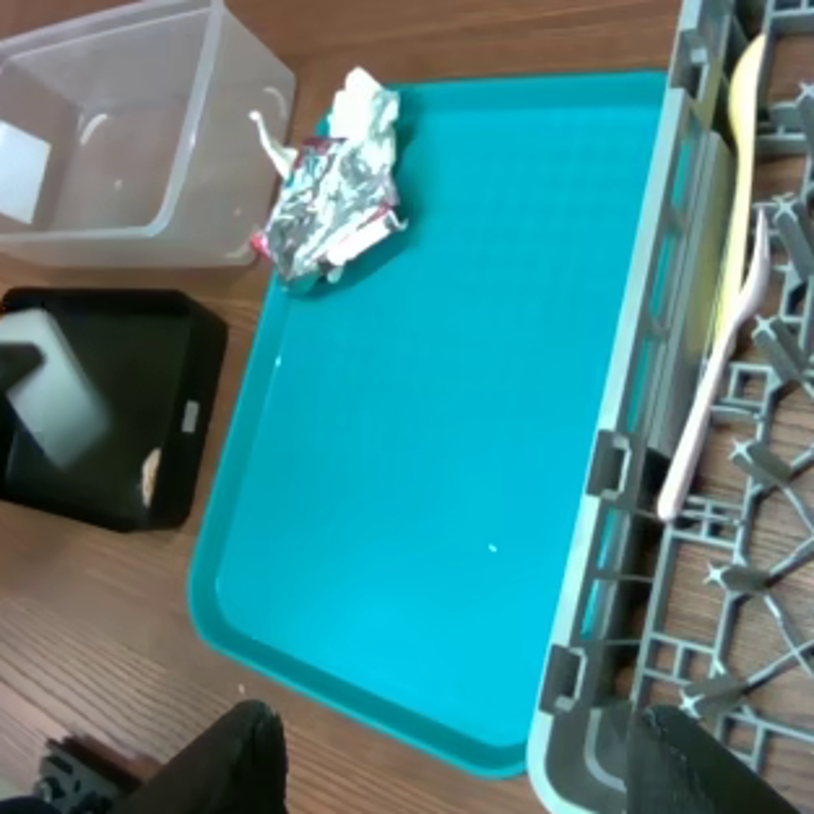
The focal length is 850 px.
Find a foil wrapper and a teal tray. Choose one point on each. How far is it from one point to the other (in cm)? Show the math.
Foil wrapper: pixel (336, 219), depth ≈ 55.8 cm
Teal tray: pixel (375, 576), depth ≈ 53.9 cm
Difference across the image ≈ 23.4 cm
Depth difference = 55.8 - 53.9 = 1.9 cm
Straight-line distance = √(difference across the image² + depth difference²) = √(23.4² + 1.9²) = 23.5 cm
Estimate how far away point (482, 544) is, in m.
0.50
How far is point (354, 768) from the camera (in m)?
0.52
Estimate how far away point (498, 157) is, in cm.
55.0
